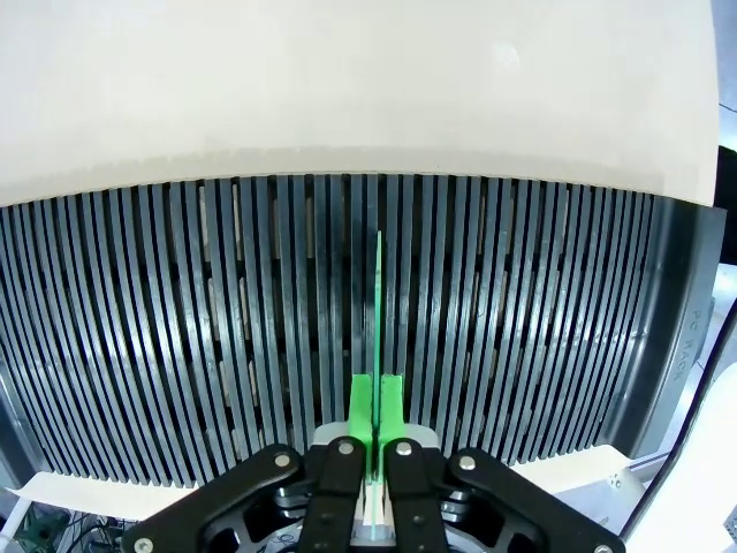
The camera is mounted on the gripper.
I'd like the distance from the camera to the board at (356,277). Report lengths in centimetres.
18.7 centimeters
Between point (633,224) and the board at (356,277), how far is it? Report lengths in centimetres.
15.9 centimeters
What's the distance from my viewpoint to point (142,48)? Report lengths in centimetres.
15.8 centimeters
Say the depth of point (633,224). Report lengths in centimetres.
19.7 centimeters
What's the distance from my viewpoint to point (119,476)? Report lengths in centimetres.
21.0 centimeters
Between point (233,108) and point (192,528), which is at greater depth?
Point (233,108)
